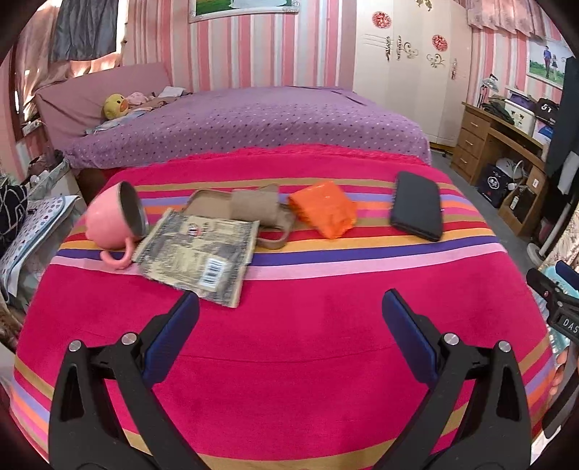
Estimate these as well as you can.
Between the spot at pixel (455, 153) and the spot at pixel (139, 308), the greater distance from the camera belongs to the spot at pixel (455, 153).
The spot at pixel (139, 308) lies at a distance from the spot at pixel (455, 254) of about 0.4 m.
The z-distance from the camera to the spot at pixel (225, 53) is 2.0 m.
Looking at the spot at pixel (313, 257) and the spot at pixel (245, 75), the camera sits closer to the spot at pixel (313, 257).
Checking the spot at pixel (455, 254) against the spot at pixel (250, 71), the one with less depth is the spot at pixel (455, 254).
